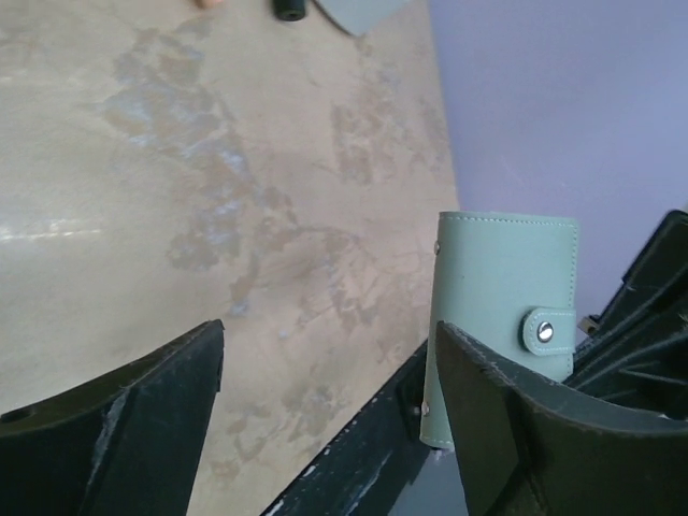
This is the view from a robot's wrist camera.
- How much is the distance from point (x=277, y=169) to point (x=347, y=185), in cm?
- 10.6cm.
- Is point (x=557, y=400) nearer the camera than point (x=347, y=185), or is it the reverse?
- Point (x=557, y=400).
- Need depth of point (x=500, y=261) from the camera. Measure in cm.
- 18.2cm.
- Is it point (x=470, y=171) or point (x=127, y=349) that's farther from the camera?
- Point (x=470, y=171).
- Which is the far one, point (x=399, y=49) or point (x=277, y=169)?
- Point (x=399, y=49).
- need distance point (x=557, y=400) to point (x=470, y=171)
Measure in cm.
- 71.7cm.
